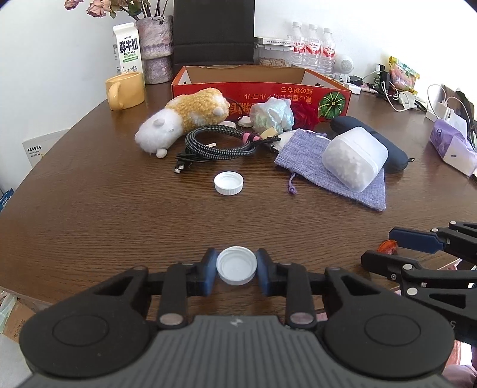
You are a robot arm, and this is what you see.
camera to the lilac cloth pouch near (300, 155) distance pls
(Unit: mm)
It's about 262 millimetres away.

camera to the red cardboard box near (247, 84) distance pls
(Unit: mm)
It's about 324 millimetres away.

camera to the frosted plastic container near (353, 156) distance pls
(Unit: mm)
It's about 212 millimetres away.

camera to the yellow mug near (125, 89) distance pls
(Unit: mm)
It's about 418 millimetres away.

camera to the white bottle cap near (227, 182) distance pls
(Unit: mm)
It's about 228 millimetres away.

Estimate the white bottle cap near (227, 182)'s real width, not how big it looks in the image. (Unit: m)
About 0.030 metres.

